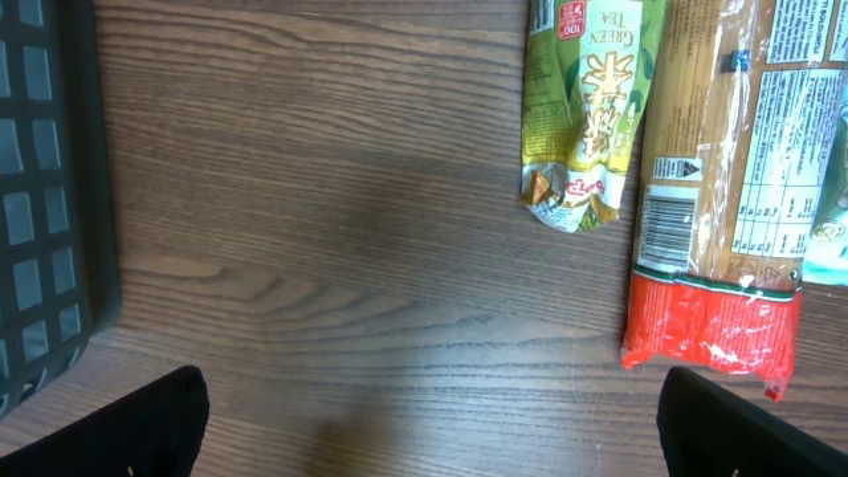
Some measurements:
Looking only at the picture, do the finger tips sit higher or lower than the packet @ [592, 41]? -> Lower
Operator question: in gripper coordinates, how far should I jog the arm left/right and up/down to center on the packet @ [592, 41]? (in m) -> Right 0.073 metres; up 0.068 metres
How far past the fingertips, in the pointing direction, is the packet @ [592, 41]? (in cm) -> Around 13.5 centimetres
